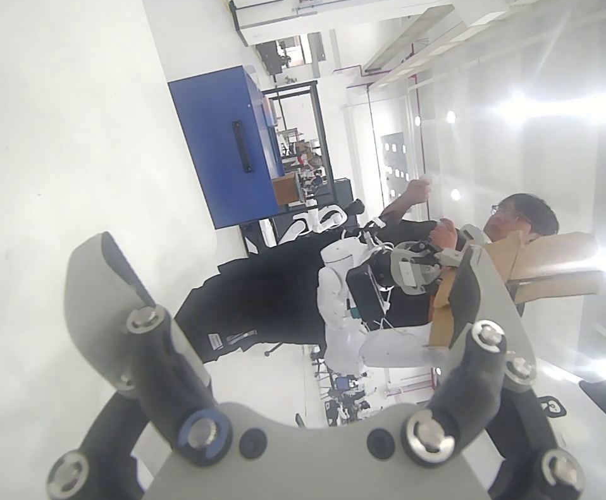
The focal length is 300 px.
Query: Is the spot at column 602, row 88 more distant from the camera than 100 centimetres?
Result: yep
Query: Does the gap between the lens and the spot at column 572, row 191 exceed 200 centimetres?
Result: yep
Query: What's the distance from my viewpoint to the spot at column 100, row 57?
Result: about 42 centimetres
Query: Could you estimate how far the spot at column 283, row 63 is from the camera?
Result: about 708 centimetres
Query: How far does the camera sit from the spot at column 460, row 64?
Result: about 580 centimetres
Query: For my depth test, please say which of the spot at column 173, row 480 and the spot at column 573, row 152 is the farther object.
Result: the spot at column 573, row 152
